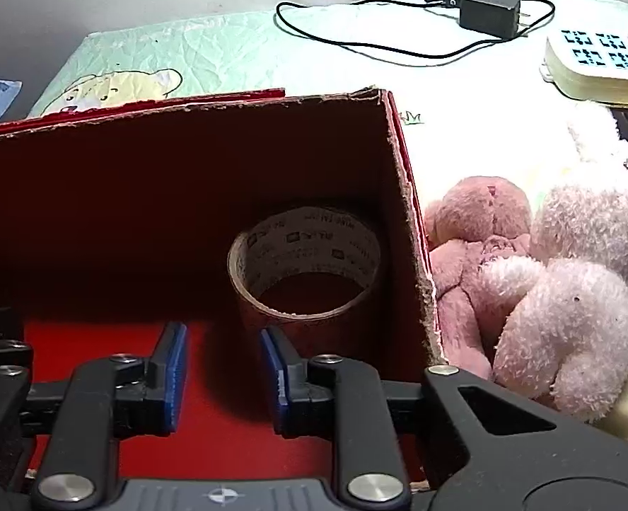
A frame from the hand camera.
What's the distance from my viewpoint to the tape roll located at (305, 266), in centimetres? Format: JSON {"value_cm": 34.8}
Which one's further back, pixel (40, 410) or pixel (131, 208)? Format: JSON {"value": "pixel (131, 208)"}
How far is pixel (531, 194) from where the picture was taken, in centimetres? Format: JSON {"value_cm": 38.0}
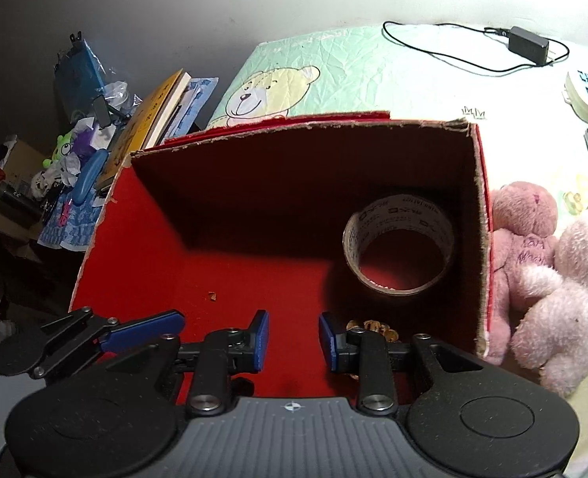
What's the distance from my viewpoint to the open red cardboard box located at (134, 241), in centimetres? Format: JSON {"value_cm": 27.2}
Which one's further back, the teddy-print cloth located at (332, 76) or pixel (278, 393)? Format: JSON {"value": "teddy-print cloth located at (332, 76)"}
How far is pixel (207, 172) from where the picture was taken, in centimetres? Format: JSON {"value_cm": 25.6}
